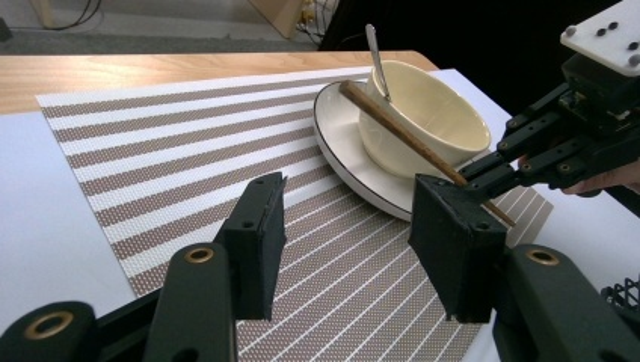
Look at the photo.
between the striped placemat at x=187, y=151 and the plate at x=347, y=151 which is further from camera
plate
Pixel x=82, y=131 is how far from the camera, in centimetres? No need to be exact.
21
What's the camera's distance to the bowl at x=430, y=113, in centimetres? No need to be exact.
34
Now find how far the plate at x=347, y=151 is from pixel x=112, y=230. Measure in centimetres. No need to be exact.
19
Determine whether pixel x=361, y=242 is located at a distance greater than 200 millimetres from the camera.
yes
